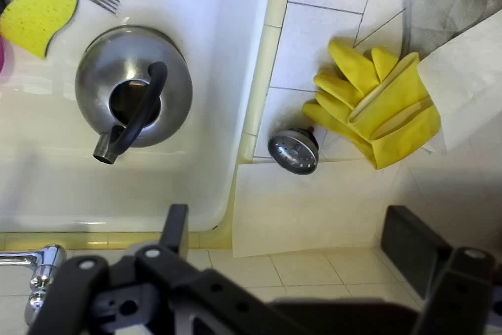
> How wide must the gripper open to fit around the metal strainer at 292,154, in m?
around 0.074 meters
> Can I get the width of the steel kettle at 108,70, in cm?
around 18.2 centimeters
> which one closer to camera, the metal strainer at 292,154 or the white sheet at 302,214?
the metal strainer
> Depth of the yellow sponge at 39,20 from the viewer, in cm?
around 55.4 centimeters
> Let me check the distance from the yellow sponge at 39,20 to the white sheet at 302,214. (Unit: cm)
around 52.5 centimeters
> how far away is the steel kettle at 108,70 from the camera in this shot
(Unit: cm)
around 53.8 centimeters
